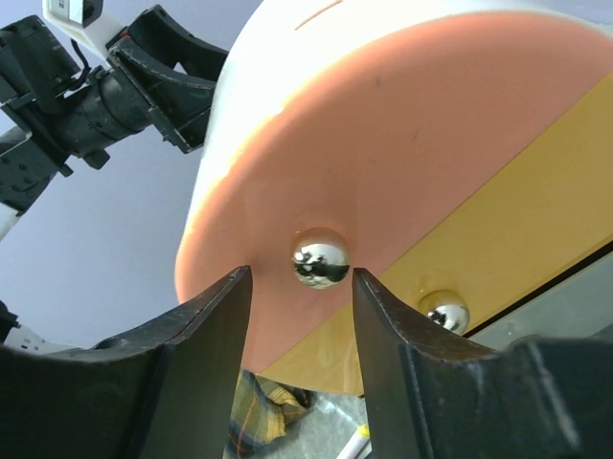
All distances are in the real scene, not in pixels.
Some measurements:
Operator: Determine the distance from the spot at pixel column 184, row 120 to the spot at pixel column 20, row 158.
Robot: Measured point to point, the spot at pixel column 184, row 120 and the spot at pixel column 20, row 158 are 15.9 cm apart.
Operator: Say the depth of the spot at pixel column 184, row 120.
Robot: The range from the camera to the spot at pixel column 184, row 120 is 32.5 cm.
Operator: Which is at less depth: the spot at pixel column 598, row 378 or the spot at pixel column 377, row 120?
Robot: Between the spot at pixel column 598, row 378 and the spot at pixel column 377, row 120, the lens is nearest to the spot at pixel column 598, row 378.
Operator: Of the spot at pixel column 221, row 390 and the spot at pixel column 196, row 225, which lies nearer to the camera?
Robot: Of the spot at pixel column 221, row 390 and the spot at pixel column 196, row 225, the lower depth value goes to the spot at pixel column 221, row 390.
Operator: camera to the spot at pixel column 20, row 158 distance pls
Robot: Relative to the camera, the spot at pixel column 20, row 158 sits at a depth of 34.0 cm.
